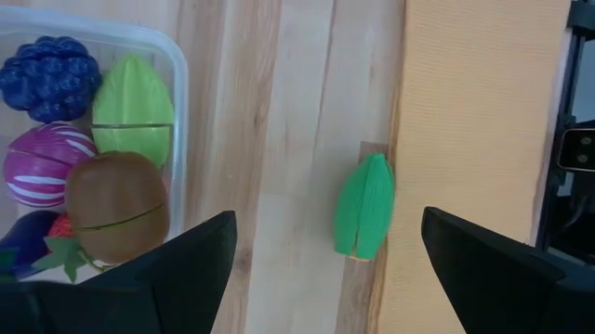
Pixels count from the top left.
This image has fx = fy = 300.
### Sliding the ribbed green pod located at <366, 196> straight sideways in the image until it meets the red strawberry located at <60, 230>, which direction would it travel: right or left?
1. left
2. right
1

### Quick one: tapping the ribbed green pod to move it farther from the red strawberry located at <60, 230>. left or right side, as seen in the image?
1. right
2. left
2

